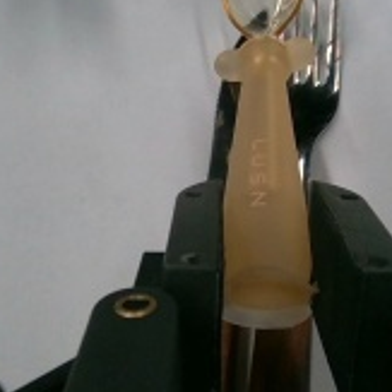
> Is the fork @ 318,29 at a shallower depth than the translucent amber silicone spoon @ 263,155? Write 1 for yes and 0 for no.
0
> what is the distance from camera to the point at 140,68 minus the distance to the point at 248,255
9.6 centimeters
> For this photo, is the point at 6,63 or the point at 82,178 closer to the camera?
the point at 82,178
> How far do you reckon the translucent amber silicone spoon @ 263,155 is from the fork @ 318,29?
9.7 centimeters
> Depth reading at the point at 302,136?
15.8 centimeters
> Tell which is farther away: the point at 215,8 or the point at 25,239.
the point at 215,8
